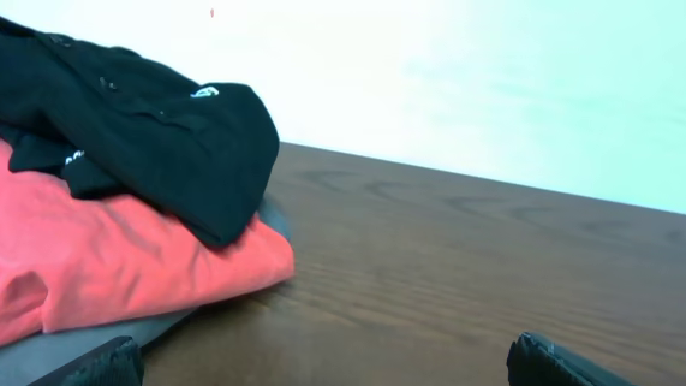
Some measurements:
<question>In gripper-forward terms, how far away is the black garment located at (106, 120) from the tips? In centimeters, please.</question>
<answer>~15.9 centimeters</answer>
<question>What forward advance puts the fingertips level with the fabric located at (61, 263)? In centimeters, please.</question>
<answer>~8.4 centimeters</answer>
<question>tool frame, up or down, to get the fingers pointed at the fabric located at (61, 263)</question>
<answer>down</answer>
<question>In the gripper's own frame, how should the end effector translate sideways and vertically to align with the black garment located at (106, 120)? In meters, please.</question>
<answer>left by 0.130 meters / up by 0.023 meters</answer>
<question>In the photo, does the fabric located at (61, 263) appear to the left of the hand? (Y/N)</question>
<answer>Y</answer>
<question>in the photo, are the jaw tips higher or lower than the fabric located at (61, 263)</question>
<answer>lower</answer>
